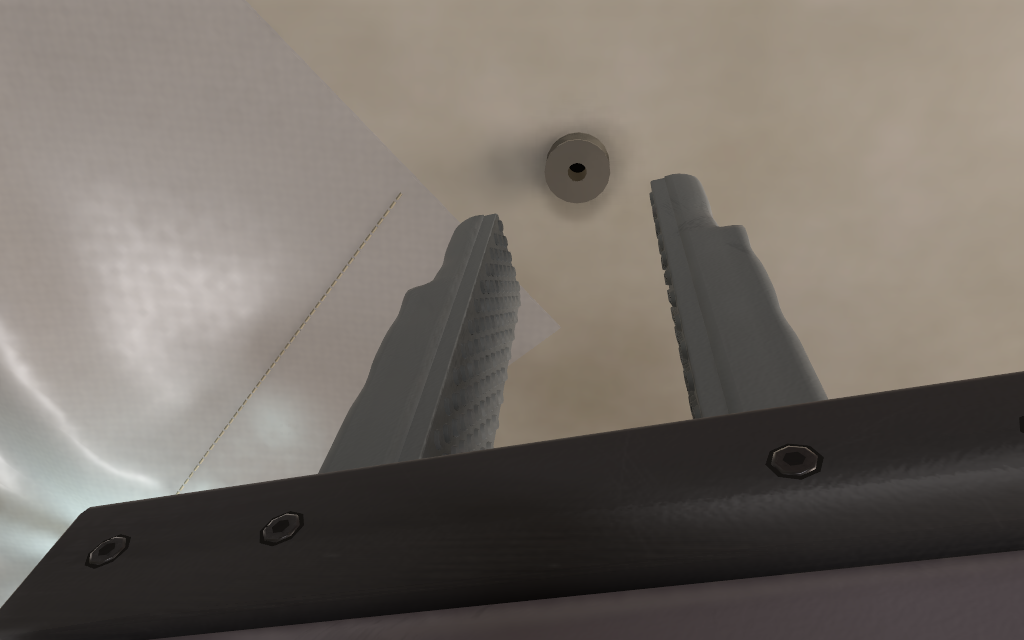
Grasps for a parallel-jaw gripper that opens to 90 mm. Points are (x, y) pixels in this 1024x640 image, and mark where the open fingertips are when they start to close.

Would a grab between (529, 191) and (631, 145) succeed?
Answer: Yes

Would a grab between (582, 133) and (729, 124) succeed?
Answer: No

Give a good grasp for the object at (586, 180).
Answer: [[513, 163], [643, 167]]

